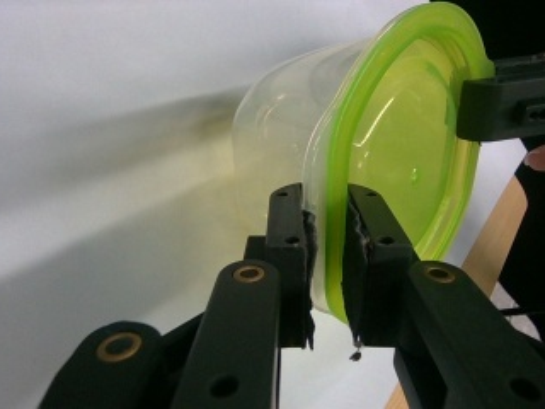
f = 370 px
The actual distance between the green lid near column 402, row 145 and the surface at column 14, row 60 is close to 0.148 meters.
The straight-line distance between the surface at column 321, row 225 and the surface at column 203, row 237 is 0.068 meters.
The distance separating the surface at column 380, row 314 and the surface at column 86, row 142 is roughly 0.121 meters.
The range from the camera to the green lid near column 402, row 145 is 0.147 meters.
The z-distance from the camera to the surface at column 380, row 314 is 0.077 meters.
